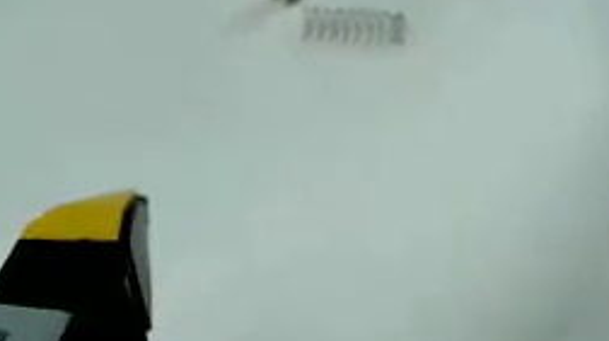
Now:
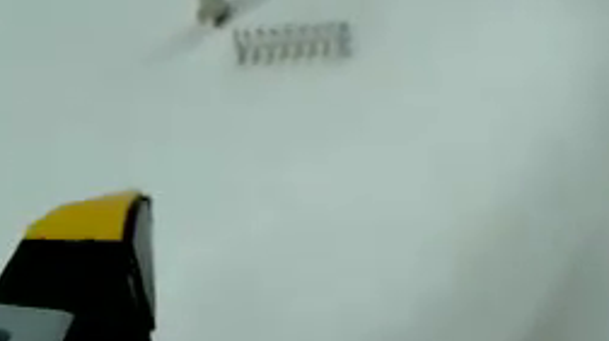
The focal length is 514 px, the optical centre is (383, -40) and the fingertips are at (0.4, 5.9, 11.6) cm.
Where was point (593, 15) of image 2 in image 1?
out of view
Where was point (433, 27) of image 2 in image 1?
[476, 32]
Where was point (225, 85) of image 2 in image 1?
[289, 60]
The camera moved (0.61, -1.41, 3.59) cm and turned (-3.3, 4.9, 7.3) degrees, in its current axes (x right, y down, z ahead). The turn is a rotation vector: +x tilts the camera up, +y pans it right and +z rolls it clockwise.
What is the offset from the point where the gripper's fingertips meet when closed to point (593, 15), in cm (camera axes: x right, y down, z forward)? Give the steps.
Match in image 1: out of view, so can't triangulate
Depth ≈ 26.1 cm
Right of the camera ≈ 11.4 cm
Down from the camera ≈ 3.0 cm
From the fingertips = (right, down, depth) − fingertips = (11.4, 3.0, 26.1) − (0.4, 5.9, 11.6) = (11.0, -2.9, 14.5) cm
Between the fingers? no
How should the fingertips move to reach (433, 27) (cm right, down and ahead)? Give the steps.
Match in image 1: (476, 32)
Lens distortion: small
Without the rotation = (476, 32) rotated by (3.3, -4.9, -7.3) degrees = (437, -8)
Shift in y = -8 − 27 = -35 px
Pixels from centre = -8 − (-40) = 32 px
Depth = (focal length × move down − pixels from centre × move ahead) ÷ shift = (514 × (-1.41) − 32 × 3.59) ÷ (-35) = (-724.74 − 114.88) ÷ (-35) = -839.62 ÷ (-35) = 24.0 cm
Right of the camera = (x − centre x) × depth ÷ focal length = (433 − 383) × 24.0 ÷ 514 = 2.3 cm
Down from the camera = (y − centre y) × depth ÷ focal length = (27 − (-40)) × 24.0 ÷ 514 = 3.1 cm
From the fingertips = (right, down, depth) − fingertips = (2.3, 3.1, 24.0) − (0.4, 5.9, 11.6) = (1.9, -2.8, 12.4) cm
Between the fingers? no
